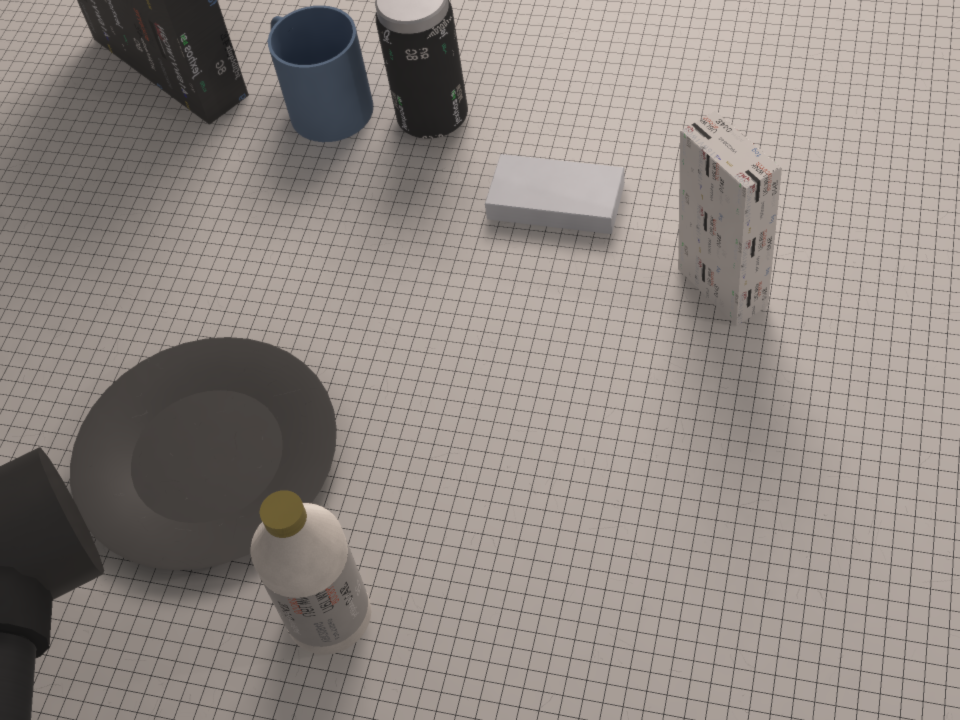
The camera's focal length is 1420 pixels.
dist the bottle @ 310,574 to the plate @ 200,450: 0.25 metres
range to the box @ 555,193: 1.30 metres
the plate @ 200,450 depth estimate: 1.20 metres
dist the spot at pixel 360,351 to the box @ 555,193: 0.23 metres
depth of the spot at pixel 360,351: 1.25 metres
larger camera distance the spot at pixel 950,219 or the bottle @ 310,574: the spot at pixel 950,219
